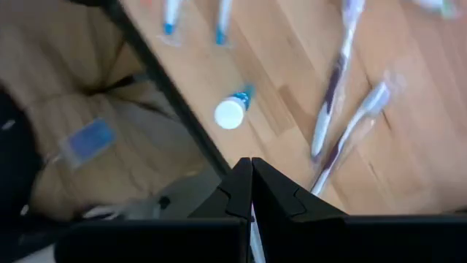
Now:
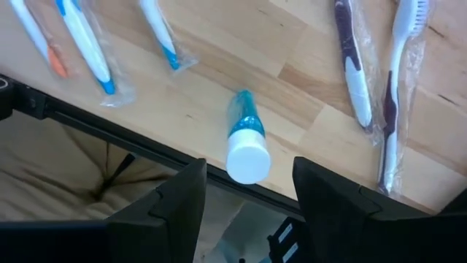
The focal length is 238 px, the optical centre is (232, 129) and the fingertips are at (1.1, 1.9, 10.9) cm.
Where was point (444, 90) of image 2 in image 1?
[374, 162]
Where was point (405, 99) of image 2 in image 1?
[345, 151]
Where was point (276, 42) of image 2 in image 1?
[288, 66]
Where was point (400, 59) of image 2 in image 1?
[356, 123]
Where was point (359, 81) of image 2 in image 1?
[324, 121]
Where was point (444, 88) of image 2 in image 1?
[374, 160]
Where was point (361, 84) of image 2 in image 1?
[325, 124]
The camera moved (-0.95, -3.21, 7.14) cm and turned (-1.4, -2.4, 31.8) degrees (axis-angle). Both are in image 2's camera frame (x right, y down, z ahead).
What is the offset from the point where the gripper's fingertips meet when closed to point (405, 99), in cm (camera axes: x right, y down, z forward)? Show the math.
Same point in image 1: (345, 151)
Lens distortion: small
With the camera's turn undone = (345, 151) rotated by (1.4, 2.4, -31.8) degrees = (350, 79)
Shift in x = 350 − 405 = -55 px
Pixels from centre = 350 − 232 = 118 px
Depth = (focal length × move right − pixels from centre × move ahead) / shift = (238 × (-0.95) − 118 × 7.14) / (-55) = (-226.1 − 842.52) / (-55) = -1068.62 / (-55) = 19.4 cm
Right of the camera ≈ 14.3 cm
Down from the camera ≈ -2.5 cm
From the fingertips = (right, down, depth) − fingertips = (14.3, -2.5, 19.4) − (1.1, 1.9, 10.9) = (13.2, -4.4, 8.5) cm
Would the fingertips close on that exact spot? no
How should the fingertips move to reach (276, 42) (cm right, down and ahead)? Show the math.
Same point in image 1: (288, 66)
Lens distortion: small
With the camera's turn undone = (288, 66) rotated by (1.4, 2.4, -31.8) degrees = (255, 36)
Shift in x = 255 − 276 = -21 px
Pixels from centre = 255 − 232 = 23 px
Depth = (focal length × move right − pixels from centre × move ahead) / shift = (238 × (-0.95) − 23 × 7.14) / (-21) = (-226.1 − 164.22) / (-21) = -390.32 / (-21) = 18.6 cm
Right of the camera = (x − centre x) × depth / focal length = (276 − 232) × 18.6 / 238 = 3.4 cm
Down from the camera = (y − centre y) × depth / focal length = (42 − 129) × 18.6 / 238 = -6.8 cm
From the fingertips = (right, down, depth) − fingertips = (3.4, -6.8, 18.6) − (1.1, 1.9, 10.9) = (2.3, -8.7, 7.7) cm
Would the fingertips close on that exact spot? no
